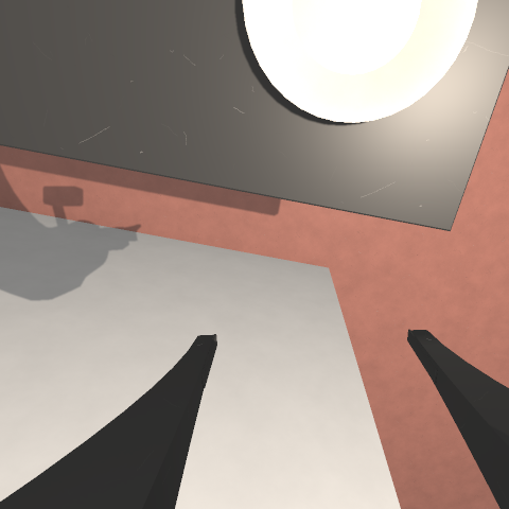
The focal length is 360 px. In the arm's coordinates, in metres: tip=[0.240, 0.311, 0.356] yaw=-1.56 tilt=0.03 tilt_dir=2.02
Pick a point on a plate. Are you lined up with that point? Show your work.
Plate: pixel (356, 51)
Spot straight below the gripper: (295, 196)
Offset right in the image ≈ 0.062 m
Offset up in the image ≈ 0.139 m
Image right, in the arm's axes = (cos(yaw), sin(yaw)) = (cos(-1.56), sin(-1.56)) = (0.011, -1.000)
Image up, in the arm's axes = (-sin(yaw), cos(yaw)) = (1.000, 0.011)
Move = offset right × image right + offset up × image up = 0.062 × (0.011, -1.000) + 0.139 × (1.000, 0.011) = (0.140, -0.060) m
Target = tip + move = (0.240, 0.311) + (0.140, -0.060) = (0.380, 0.251) m
Length of the move = √(0.140² + (-0.060)²) = 0.152 m
Lined up (within 0.02 m)? 0.152 ≥ 0.02, so no
